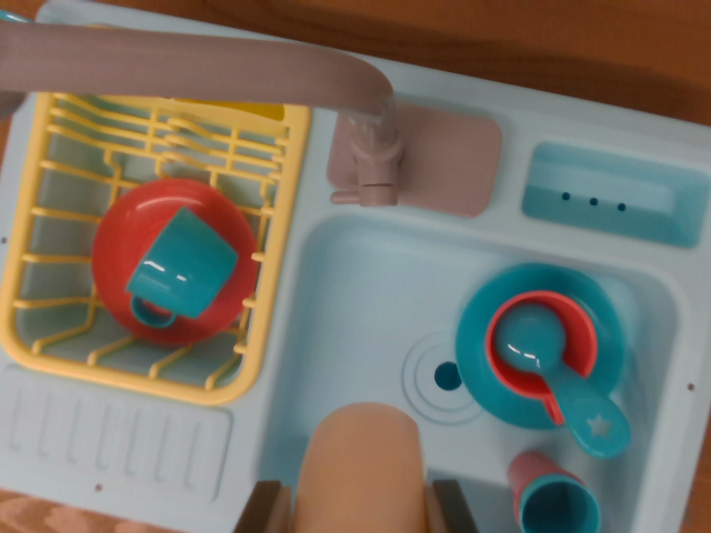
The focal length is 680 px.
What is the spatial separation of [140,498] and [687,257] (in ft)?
1.036

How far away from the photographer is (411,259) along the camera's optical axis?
0.419 meters

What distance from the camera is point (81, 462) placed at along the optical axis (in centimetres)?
37.3

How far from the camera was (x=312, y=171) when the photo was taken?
0.355 meters

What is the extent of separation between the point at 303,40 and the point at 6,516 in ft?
1.286

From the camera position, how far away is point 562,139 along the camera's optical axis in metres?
0.352

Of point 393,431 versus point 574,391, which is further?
point 574,391

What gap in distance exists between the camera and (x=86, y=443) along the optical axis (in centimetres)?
37.2

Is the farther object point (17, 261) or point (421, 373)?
point (421, 373)

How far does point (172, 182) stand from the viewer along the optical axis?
402mm

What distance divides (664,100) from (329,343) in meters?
0.271

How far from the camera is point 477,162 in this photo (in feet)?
1.112

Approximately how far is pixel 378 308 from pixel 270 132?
0.409ft

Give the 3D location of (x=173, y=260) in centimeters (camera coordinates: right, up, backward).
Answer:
(-9.9, 0.7, -36.2)

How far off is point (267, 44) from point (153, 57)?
3.2 cm

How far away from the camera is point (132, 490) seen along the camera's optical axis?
373 mm

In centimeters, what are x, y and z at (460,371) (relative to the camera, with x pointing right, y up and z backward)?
(6.1, -5.9, -40.9)

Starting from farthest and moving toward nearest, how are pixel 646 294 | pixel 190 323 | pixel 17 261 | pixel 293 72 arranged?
1. pixel 190 323
2. pixel 646 294
3. pixel 17 261
4. pixel 293 72

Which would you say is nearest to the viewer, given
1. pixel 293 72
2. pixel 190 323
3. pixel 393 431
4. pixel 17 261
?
pixel 393 431

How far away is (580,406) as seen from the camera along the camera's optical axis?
1.187 ft

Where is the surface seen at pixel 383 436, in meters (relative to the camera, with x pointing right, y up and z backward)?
(0.006, -0.040, -0.167)

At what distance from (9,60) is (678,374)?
12.89 inches

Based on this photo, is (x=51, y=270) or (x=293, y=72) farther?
(x=51, y=270)
